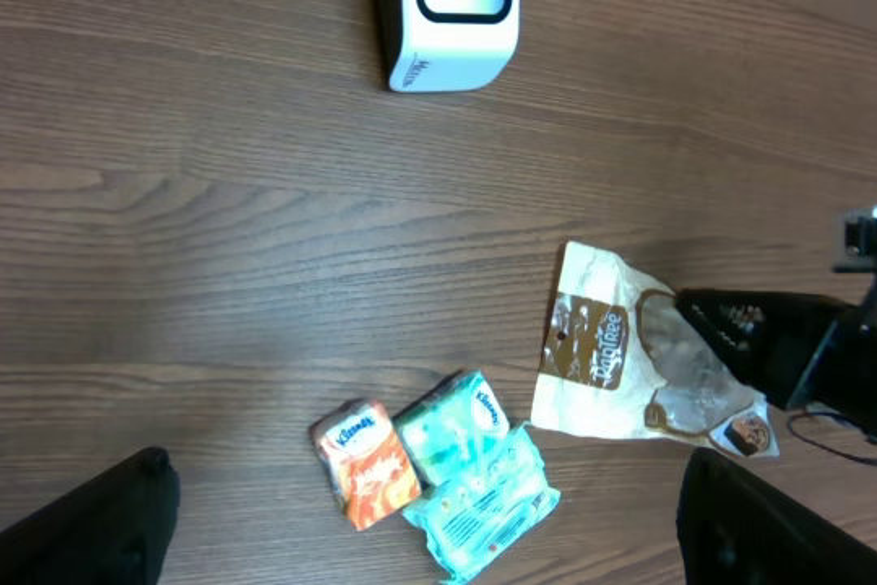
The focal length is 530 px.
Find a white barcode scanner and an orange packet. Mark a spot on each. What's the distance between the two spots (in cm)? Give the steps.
White barcode scanner: at (447, 38), depth: about 36.1 cm
Orange packet: at (361, 452), depth: about 35.3 cm
Gap across the image: about 28.7 cm
Depth gap = 36.1 - 35.3 = 0.8 cm
Total distance = sqrt(gap across the image^2 + depth gap^2) = sqrt(28.7^2 + 0.8^2) = 28.7 cm
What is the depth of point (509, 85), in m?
0.447
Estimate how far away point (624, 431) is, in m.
0.460
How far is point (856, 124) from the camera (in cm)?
59.9
